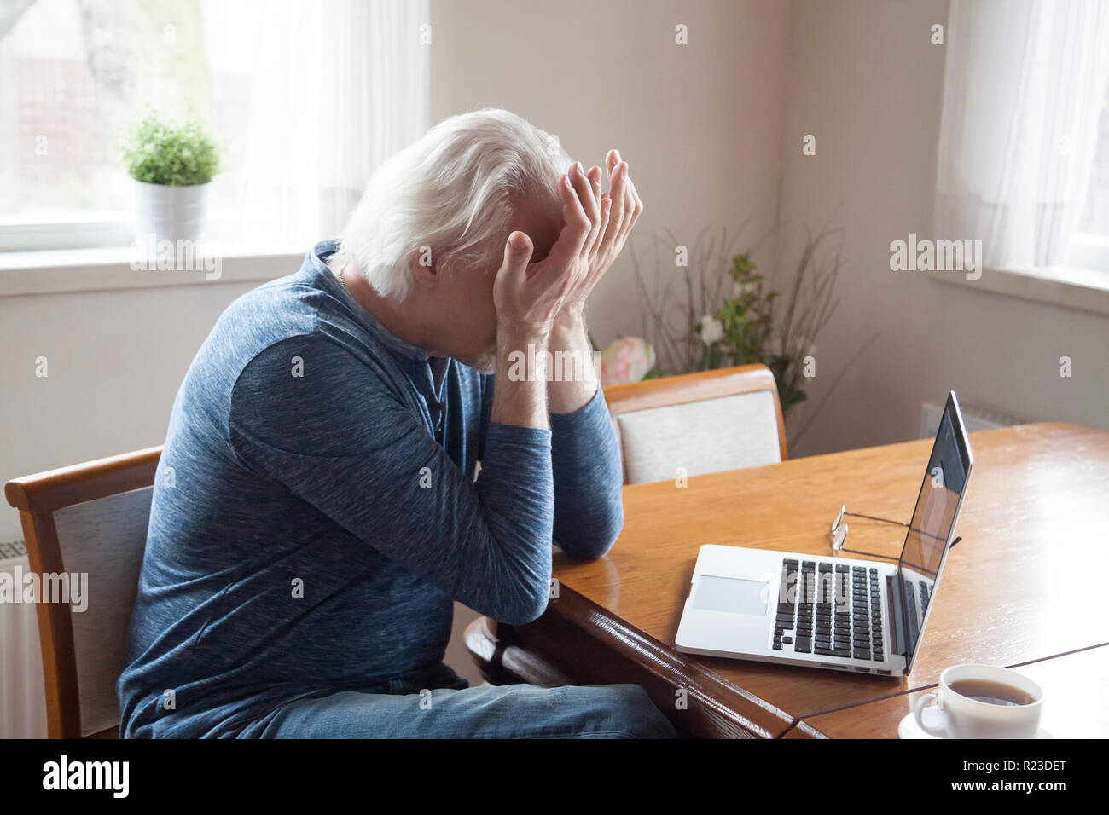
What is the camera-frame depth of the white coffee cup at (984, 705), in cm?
93.4
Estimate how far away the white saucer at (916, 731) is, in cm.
98.0
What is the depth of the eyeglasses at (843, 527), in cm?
145.9
